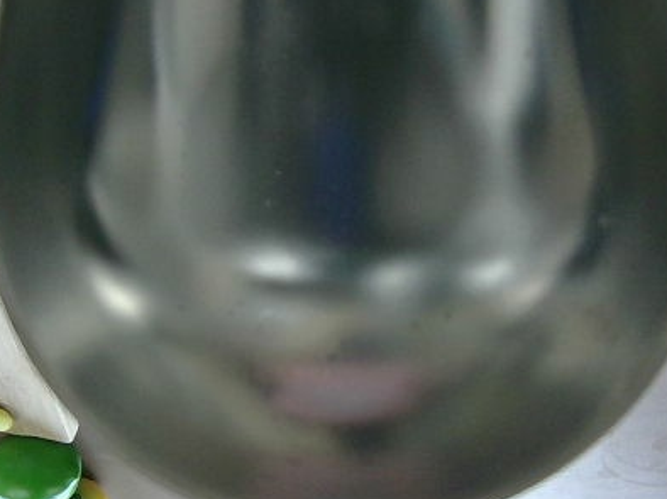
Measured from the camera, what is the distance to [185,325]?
0.096 metres

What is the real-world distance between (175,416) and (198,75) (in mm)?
43

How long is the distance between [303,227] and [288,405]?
0.85 inches

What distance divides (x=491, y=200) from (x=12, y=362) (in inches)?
15.87

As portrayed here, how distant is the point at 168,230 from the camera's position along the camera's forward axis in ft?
0.316

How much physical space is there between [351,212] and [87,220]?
0.033 metres

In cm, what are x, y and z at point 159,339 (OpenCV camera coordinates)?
(-2.1, 1.1, 9.5)

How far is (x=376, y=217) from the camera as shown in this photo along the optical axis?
3.77 inches

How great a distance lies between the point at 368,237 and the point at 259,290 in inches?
0.58

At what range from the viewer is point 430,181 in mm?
97

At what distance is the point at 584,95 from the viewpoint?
0.103 meters

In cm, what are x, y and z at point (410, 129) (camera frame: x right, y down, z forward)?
(0.9, -1.5, 9.9)

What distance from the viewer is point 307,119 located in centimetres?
9.9

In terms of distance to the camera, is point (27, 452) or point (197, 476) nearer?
point (197, 476)

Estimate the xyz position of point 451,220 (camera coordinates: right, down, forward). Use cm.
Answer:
(1.4, -0.3, 9.6)

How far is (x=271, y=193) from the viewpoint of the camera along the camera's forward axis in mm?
96

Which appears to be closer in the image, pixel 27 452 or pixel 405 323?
pixel 405 323

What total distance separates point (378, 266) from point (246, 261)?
16 mm

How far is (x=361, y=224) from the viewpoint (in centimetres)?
9.6

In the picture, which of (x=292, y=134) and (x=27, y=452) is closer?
(x=292, y=134)

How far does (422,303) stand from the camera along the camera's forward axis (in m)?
0.095
